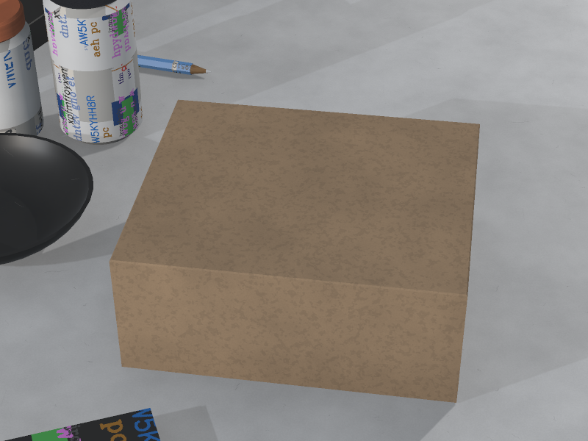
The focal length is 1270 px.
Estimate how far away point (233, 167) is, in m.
0.774
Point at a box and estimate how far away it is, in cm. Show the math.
Pixel: (301, 250)
Edges: (120, 234), (470, 263)
Size in pixels = √((470 − 120)² + (263 − 234)²) = 351 px
True size ≈ 19.7 cm
Distance from the camera = focal length × true size / size in pixels = 1270 × 19.7 / 351 = 71.3 cm
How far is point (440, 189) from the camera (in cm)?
75.6
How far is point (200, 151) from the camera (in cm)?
78.9
